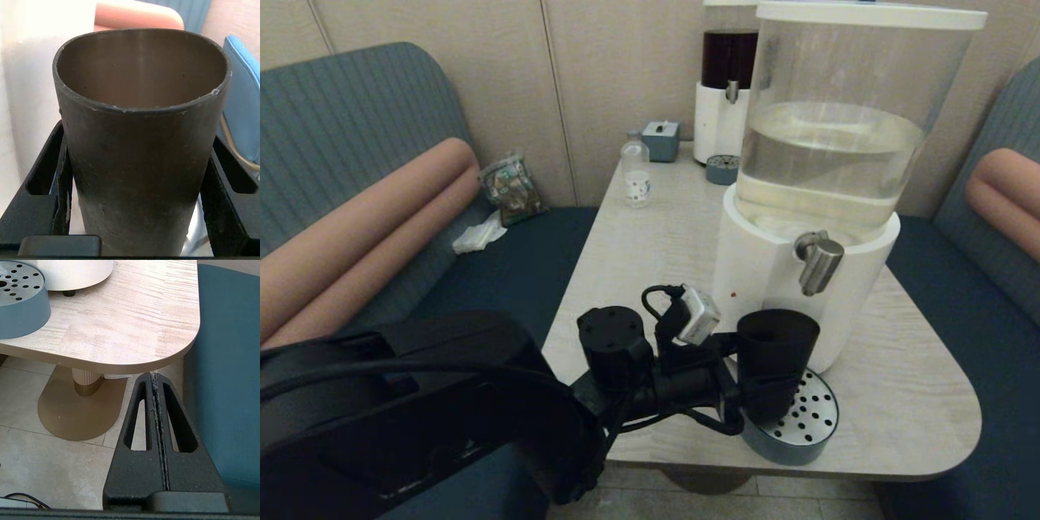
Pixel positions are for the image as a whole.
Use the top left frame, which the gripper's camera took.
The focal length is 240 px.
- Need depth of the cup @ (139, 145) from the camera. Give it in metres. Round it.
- 0.07 m
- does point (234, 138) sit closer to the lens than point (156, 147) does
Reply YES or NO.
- NO
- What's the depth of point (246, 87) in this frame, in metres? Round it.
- 0.64 m
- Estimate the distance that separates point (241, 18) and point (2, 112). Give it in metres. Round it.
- 1.08 m
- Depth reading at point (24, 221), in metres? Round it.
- 0.07 m
